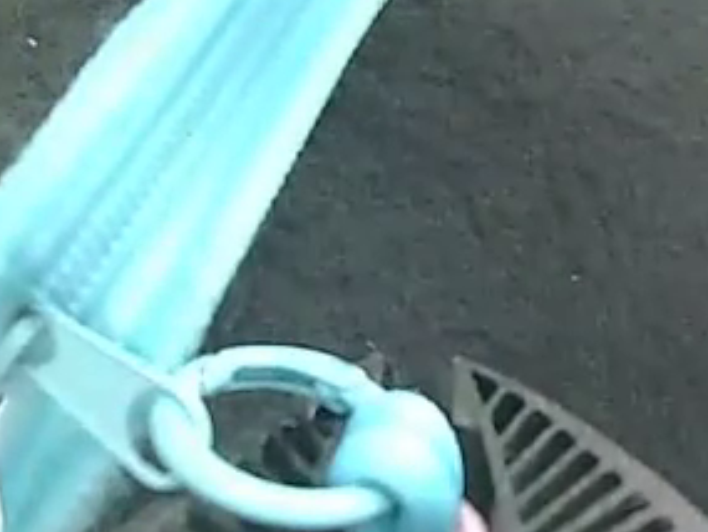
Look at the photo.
What is the distance between the camera and the slider near x=93, y=374? In cm, please. Digits only.
Answer: 11.4
Out of point x=147, y=180 and point x=575, y=396, which one is the farther away?
Answer: point x=575, y=396
Are the camera and point x=535, y=167 separated by more than 20 cm? Reply YES or NO.
Answer: YES
What depth would a depth sensor at the camera report for point x=262, y=88? In cm, please. Digits only.
Answer: 12.4
From the camera's viewpoint, is point x=562, y=319 closer in than point x=376, y=423? Reply YES or NO.
Answer: NO
Report the depth value at point x=267, y=177. In cm, please. Digits only.
Answer: 12.5
